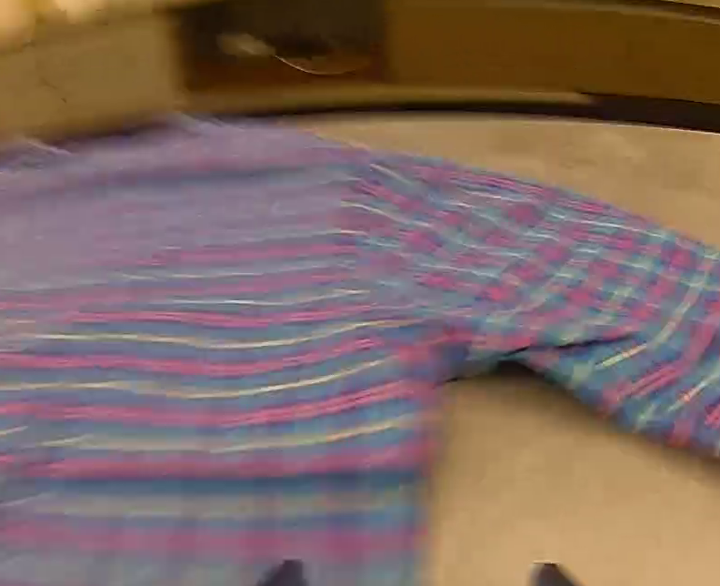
Operator: Tell me the distance from the viewpoint to the spot at (x=590, y=279). I need it in inches. A rough figure will do. Write numbers in words.
Robot: Eleven inches.
Operator: Tell me the distance from the viewpoint to the spot at (x=383, y=265). I need it in inches. A rough figure will do. Write numbers in words.
Robot: Twelve inches.
Operator: Tell me the distance from the viewpoint to the spot at (x=487, y=50). I need it in inches. A rough figure will do. Write numbers in words.
Robot: Fifty-six inches.
